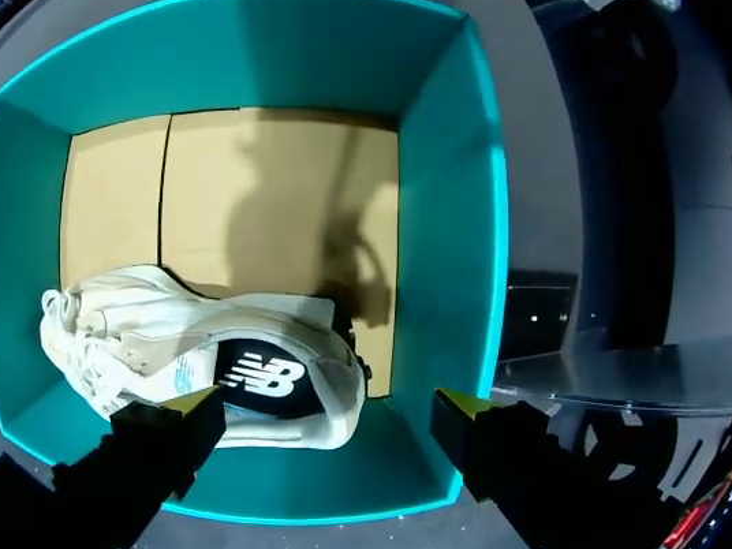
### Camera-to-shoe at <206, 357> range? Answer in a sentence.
From the viewpoint of this photo, the shoe at <206, 357> is 139mm away.

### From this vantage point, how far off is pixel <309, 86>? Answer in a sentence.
The camera depth at pixel <309, 86> is 194mm.

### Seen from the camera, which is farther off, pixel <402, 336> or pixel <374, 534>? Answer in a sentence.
Seen from the camera, of pixel <402, 336> and pixel <374, 534> the further one is pixel <374, 534>.

